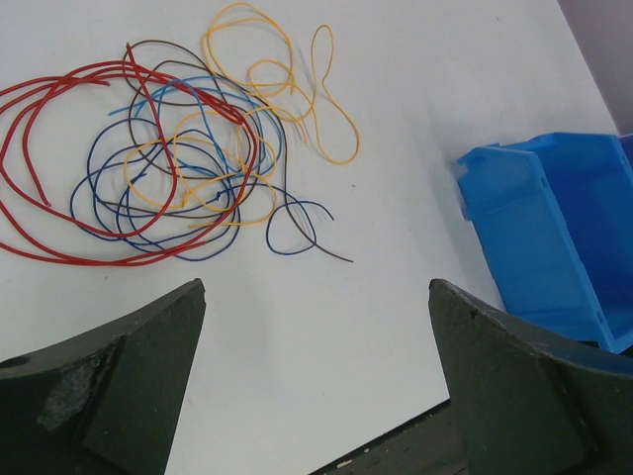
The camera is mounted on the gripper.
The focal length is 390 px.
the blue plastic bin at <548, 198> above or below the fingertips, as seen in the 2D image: above
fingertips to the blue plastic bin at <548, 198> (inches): 13
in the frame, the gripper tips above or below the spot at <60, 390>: above
